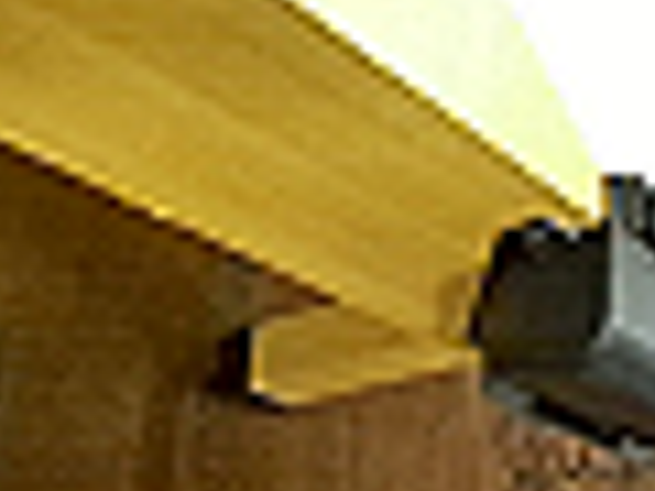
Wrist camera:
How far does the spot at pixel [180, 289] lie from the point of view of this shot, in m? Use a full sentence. From where the picture was taken, the spot at pixel [180, 289] is about 1.22 m away.
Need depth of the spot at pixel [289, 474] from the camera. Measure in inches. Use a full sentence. Relative to the camera, the spot at pixel [289, 474] sits at a depth of 50 in.
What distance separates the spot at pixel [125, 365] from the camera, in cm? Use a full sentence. Along the camera's viewing axis, the spot at pixel [125, 365] is 115 cm out.
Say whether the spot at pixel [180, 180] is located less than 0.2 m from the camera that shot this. nope
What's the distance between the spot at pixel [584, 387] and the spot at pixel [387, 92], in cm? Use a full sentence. The estimated distance from the spot at pixel [387, 92] to the spot at pixel [584, 387] is 15 cm.
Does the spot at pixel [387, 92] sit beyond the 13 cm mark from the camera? yep
